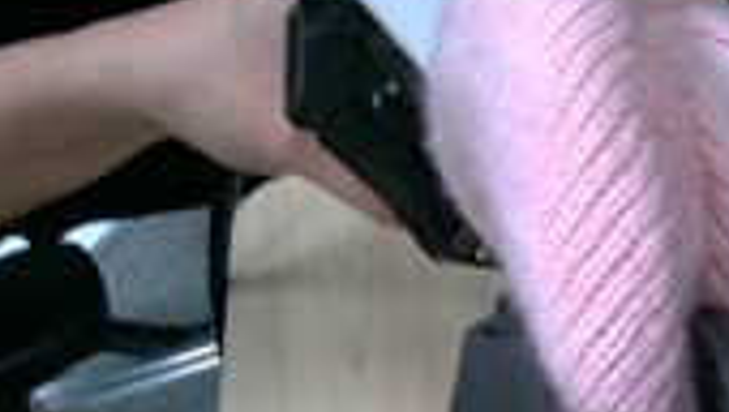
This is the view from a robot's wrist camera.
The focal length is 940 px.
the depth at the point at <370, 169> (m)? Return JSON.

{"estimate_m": 0.261}

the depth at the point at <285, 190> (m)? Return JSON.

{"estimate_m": 0.492}

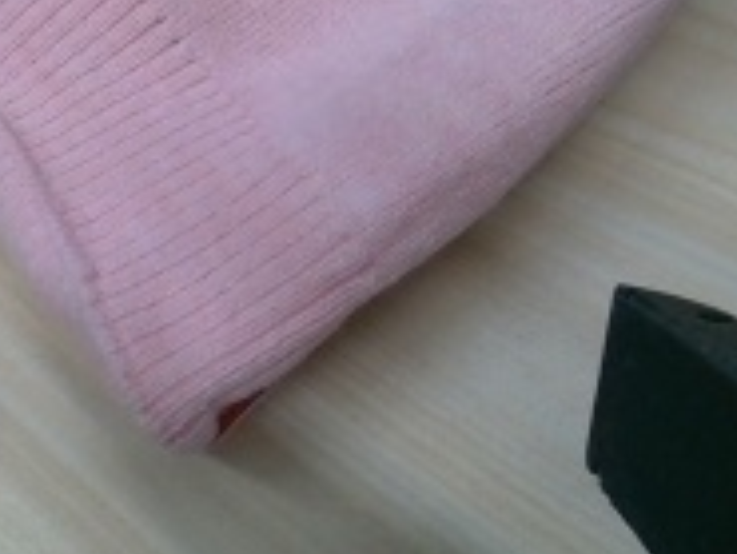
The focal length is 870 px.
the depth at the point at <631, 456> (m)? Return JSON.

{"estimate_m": 0.097}

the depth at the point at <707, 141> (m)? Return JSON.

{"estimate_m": 0.179}

